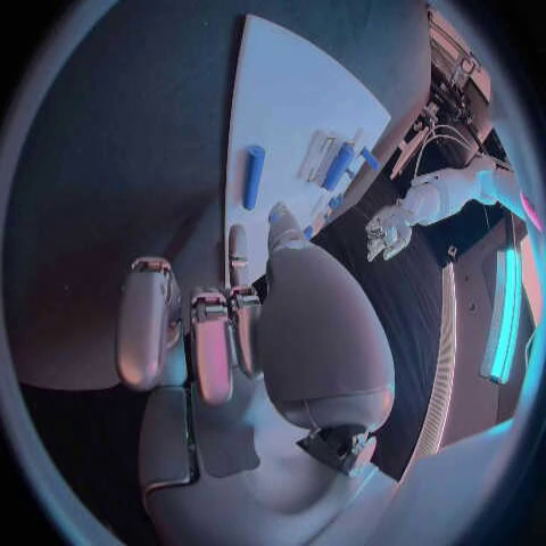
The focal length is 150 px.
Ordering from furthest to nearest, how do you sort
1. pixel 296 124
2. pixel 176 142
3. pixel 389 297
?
pixel 389 297, pixel 296 124, pixel 176 142

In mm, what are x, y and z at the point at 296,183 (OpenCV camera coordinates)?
(39, -102, 208)

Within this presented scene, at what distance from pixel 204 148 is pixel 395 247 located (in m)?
0.46

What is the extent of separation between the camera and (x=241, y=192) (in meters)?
0.15

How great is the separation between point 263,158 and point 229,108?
0.04m

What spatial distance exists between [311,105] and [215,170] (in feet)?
0.35

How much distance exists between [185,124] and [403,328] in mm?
1576

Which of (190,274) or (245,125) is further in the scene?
(190,274)

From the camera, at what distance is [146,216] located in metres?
0.10

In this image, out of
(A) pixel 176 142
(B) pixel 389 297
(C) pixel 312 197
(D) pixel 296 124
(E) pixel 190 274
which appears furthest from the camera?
(B) pixel 389 297

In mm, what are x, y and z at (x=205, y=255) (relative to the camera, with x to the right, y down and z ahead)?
(-83, -17, 187)

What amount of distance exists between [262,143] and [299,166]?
3.09 inches

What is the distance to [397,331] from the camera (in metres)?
0.95

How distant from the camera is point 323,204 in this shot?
1.127 ft

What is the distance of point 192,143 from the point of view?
8.5 cm

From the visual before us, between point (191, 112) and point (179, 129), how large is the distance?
1.2 centimetres

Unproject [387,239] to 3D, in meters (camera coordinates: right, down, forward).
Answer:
(0.324, -0.071, 0.346)

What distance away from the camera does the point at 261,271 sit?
383 mm

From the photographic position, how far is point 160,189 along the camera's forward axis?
3.62 inches

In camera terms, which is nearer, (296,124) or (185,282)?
(296,124)

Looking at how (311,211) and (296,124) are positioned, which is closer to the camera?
(296,124)

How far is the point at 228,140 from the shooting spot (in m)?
0.10

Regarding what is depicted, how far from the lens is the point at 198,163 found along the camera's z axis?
0.325 feet
